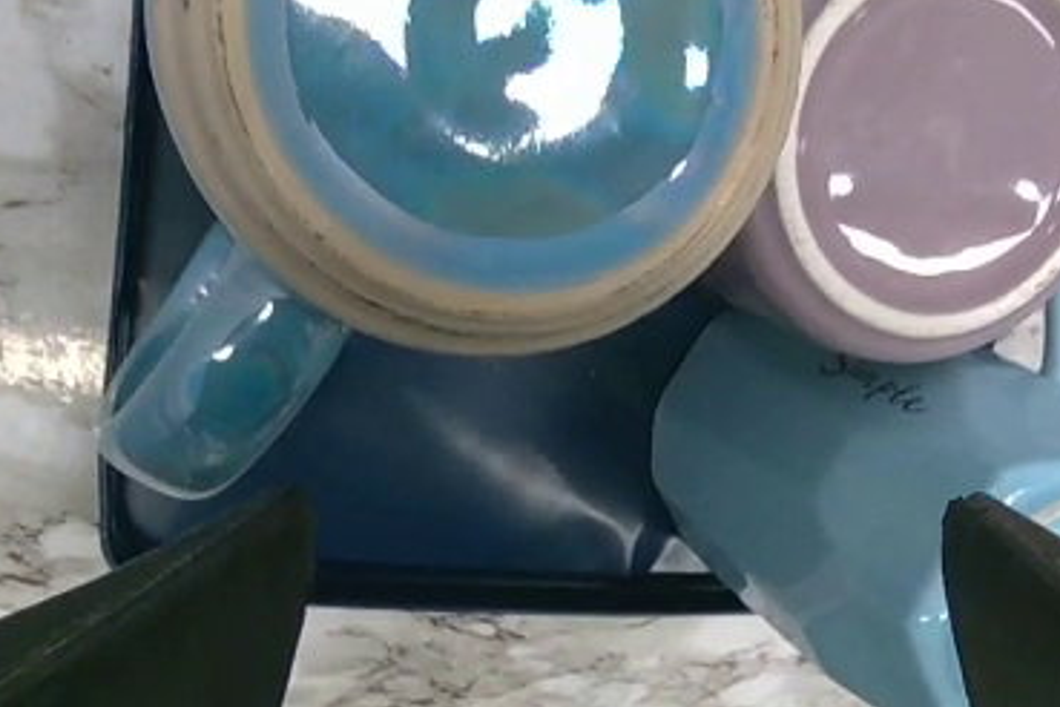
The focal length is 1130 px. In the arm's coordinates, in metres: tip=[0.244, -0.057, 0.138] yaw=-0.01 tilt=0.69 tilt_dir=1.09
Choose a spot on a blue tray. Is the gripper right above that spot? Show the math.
Blue tray: at (475, 484)
Spot straight below the gripper: (456, 319)
Gap right in the picture ≈ 0.002 m
Gap up in the picture ≈ -0.041 m
Picture right, in the arm's axes = (cos(yaw), sin(yaw)) = (cos(-0.01), sin(-0.01)) = (1.000, -0.010)
Picture up, in the arm's axes = (-sin(yaw), cos(yaw)) = (0.010, 1.000)
Move = gap right · picture right + gap up · picture up = 0.002 · (1.000, -0.010) + (-0.041) · (0.010, 1.000) = (0.002, -0.041) m
Goal = tip + move = (0.244, -0.057) + (0.002, -0.041) = (0.246, -0.098) m
Distance to move = √(0.002² + (-0.041)²) = 0.041 m
Lined up (within 0.02 m)? 0.041 ≥ 0.02, so no
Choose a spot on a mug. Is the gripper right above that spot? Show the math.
Mug: at (808, 464)
Spot straight below the gripper: (456, 319)
Gap right in the picture ≈ 0.056 m
Gap up in the picture ≈ -0.019 m
Picture right, in the arm's axes = (cos(yaw), sin(yaw)) = (cos(-0.01), sin(-0.01)) = (1.000, -0.010)
Picture up, in the arm's axes = (-sin(yaw), cos(yaw)) = (0.010, 1.000)
Move = gap right · picture right + gap up · picture up = 0.056 · (1.000, -0.010) + (-0.019) · (0.010, 1.000) = (0.056, -0.020) m
Goal = tip + move = (0.244, -0.057) + (0.056, -0.020) = (0.300, -0.077) m
Distance to move = √(0.056² + (-0.020)²) = 0.059 m
Lined up (within 0.02 m)? 0.059 ≥ 0.02, so no
